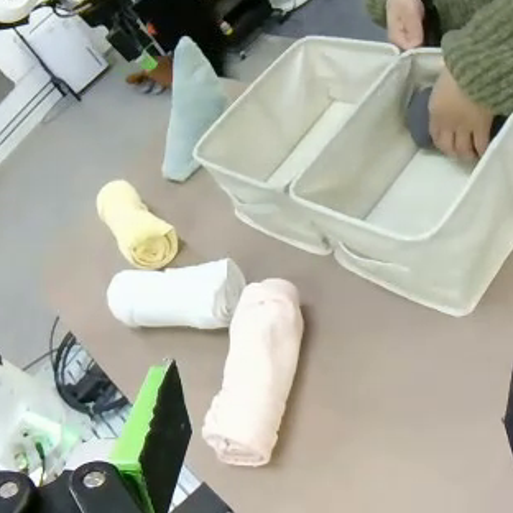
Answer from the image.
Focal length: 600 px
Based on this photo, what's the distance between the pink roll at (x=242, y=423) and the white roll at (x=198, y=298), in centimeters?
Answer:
21.1 cm
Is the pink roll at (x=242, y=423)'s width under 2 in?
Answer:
No
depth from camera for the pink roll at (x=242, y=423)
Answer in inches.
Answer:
23.7 in
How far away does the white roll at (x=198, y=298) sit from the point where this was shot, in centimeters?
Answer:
76.1 cm
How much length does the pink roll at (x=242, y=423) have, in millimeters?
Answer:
229 mm
